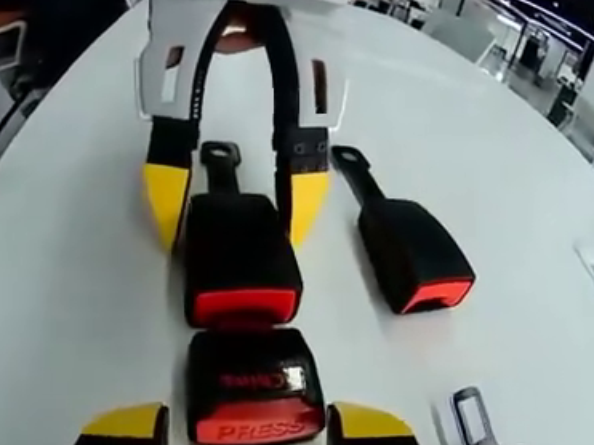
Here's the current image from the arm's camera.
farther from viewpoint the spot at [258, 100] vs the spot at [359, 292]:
the spot at [258, 100]
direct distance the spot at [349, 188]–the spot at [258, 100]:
144 millimeters
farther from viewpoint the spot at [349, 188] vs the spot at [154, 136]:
the spot at [349, 188]
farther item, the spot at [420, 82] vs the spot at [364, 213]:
the spot at [420, 82]
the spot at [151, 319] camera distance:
140 millimeters
